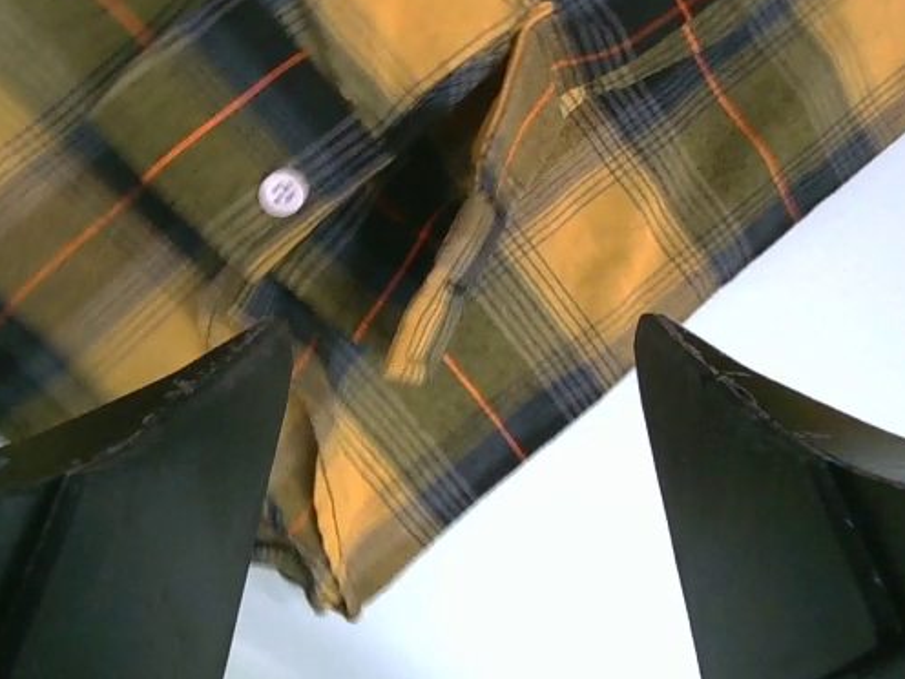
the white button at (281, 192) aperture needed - 1.6cm
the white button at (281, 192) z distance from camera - 20.4cm
